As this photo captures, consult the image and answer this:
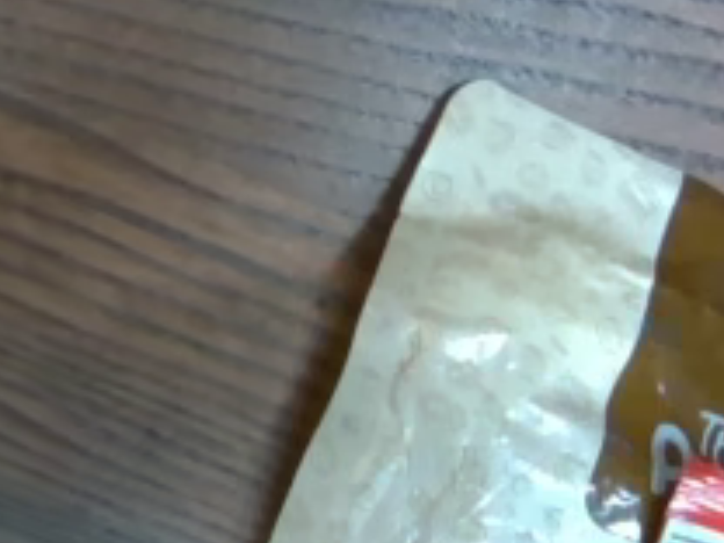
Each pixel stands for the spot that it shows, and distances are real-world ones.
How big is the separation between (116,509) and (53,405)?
24mm

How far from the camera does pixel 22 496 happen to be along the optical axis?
0.212m

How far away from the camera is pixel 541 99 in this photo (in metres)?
0.214

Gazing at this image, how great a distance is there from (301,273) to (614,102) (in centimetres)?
6.1

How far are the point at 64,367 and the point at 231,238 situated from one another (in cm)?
4.0

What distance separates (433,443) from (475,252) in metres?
0.035

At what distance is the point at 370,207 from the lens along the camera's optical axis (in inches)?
8.37

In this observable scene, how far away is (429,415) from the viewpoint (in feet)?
0.695

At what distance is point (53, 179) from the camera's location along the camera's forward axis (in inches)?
7.97

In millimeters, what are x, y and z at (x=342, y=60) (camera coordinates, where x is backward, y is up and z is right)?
(-208, 36, -5)

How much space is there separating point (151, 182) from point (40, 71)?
2.8 centimetres

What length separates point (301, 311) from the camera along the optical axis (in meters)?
0.214

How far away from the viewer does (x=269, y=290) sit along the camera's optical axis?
0.212 metres

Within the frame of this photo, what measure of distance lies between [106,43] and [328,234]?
0.053 metres

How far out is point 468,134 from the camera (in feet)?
0.694

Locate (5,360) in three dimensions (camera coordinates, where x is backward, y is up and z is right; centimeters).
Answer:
(-20.6, -1.6, -6.7)

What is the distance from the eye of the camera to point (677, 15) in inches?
8.49

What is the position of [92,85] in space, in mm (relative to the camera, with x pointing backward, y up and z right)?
(-201, 34, -48)
